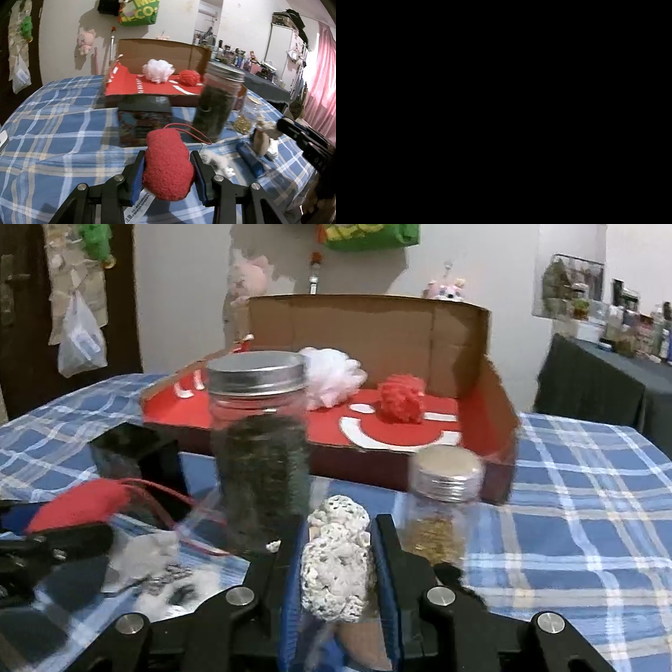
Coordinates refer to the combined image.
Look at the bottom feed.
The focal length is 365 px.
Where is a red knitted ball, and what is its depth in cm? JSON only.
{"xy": [401, 402], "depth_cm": 41.0}
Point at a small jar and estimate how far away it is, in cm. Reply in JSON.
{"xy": [443, 504], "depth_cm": 18.3}
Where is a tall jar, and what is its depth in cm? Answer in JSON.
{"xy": [259, 434], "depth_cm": 18.3}
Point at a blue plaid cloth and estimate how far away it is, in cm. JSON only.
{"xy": [605, 528], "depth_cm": 23.5}
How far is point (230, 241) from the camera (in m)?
1.311
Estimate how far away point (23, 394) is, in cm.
96.4
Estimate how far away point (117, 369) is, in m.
1.475
